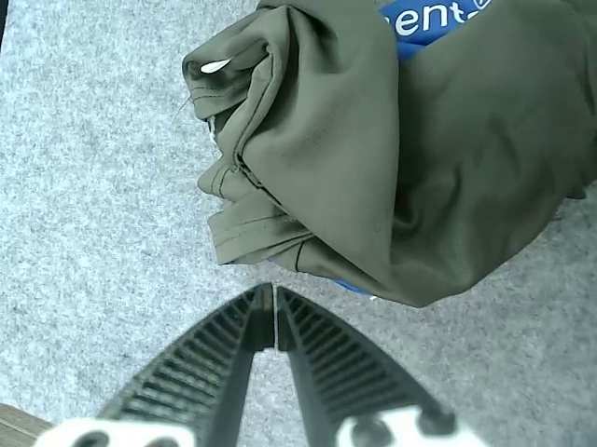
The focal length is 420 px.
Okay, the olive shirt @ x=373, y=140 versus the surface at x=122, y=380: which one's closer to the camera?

Closer: the olive shirt @ x=373, y=140

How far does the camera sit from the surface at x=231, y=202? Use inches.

Around 11.4 inches.

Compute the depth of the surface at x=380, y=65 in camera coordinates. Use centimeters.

Roughly 17.5 centimeters.

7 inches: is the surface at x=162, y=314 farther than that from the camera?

yes

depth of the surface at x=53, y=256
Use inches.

Roughly 13.1 inches.

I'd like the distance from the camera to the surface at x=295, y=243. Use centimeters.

It's about 22.3 centimeters away.

